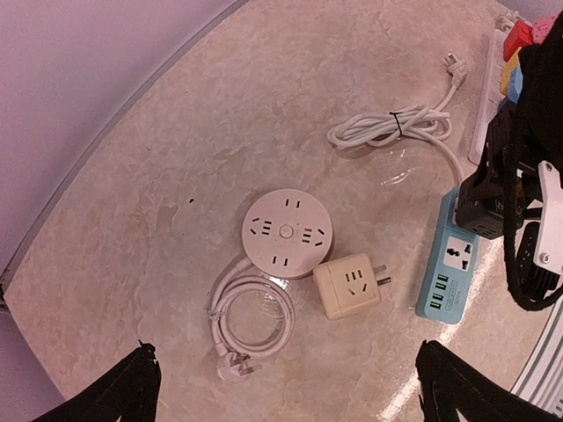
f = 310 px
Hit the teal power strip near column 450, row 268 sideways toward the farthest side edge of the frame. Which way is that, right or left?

Left

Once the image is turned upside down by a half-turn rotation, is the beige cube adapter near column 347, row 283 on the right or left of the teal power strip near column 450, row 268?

Right

